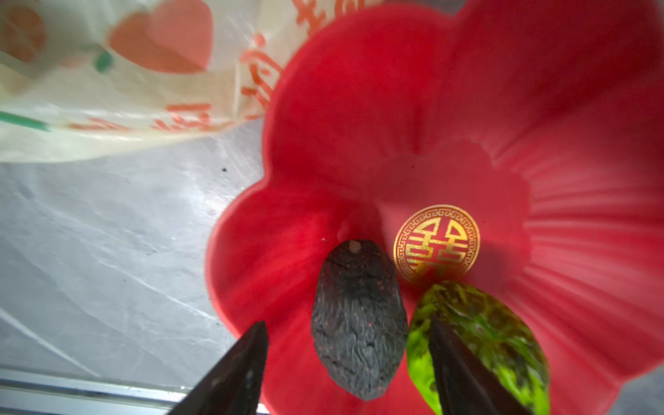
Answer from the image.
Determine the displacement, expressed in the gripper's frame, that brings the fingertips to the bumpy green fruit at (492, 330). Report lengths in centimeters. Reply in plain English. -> Using the gripper's own axes, the move from the fingertips to the bumpy green fruit at (492, 330) is 7.9 cm to the right, 2.5 cm down and 2.0 cm forward.
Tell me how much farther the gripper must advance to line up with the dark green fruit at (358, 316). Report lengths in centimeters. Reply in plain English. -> Still 1.6 cm.
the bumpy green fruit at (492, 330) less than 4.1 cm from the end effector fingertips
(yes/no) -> No
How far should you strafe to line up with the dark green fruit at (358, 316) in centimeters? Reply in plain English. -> Roughly 0.7 cm to the right for the dark green fruit at (358, 316).
